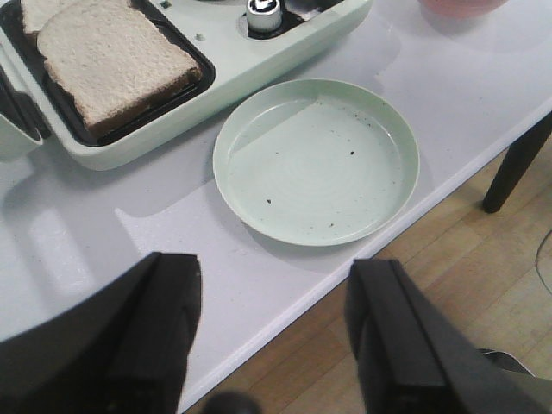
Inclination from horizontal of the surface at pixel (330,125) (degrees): 0
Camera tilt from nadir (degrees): 29
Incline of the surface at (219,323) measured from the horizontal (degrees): 0
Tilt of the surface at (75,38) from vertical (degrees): 85
